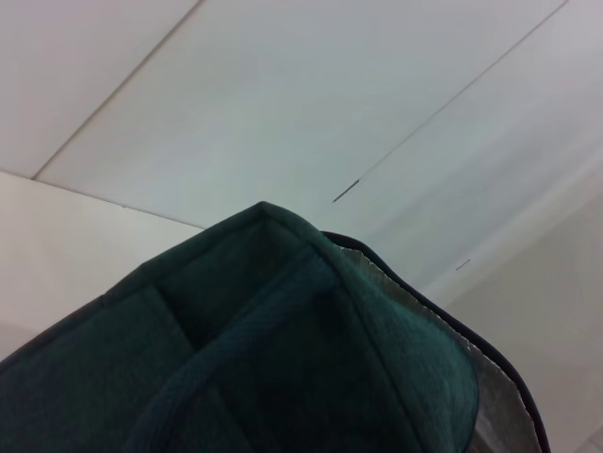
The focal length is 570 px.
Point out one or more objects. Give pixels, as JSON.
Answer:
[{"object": "bag", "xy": [263, 360]}]

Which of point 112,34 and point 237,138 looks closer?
point 112,34

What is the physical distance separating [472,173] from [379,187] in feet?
0.704

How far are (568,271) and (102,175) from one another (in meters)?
1.418

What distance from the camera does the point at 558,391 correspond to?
1.560 m

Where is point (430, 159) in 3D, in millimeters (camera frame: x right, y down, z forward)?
(182, -93, 777)

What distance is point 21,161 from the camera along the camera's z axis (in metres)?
0.420

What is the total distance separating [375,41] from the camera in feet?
1.661

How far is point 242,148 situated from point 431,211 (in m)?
0.498

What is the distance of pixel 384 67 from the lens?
0.547m

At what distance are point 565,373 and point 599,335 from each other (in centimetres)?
13.4

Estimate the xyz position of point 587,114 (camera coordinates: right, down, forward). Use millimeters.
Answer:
(484, -190, 962)

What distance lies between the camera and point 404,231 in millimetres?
967

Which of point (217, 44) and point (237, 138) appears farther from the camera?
point (237, 138)

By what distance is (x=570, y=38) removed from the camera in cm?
70.3

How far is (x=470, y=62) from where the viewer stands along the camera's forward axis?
624mm

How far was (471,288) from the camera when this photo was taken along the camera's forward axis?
5.358ft

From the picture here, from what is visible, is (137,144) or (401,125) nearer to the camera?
(137,144)
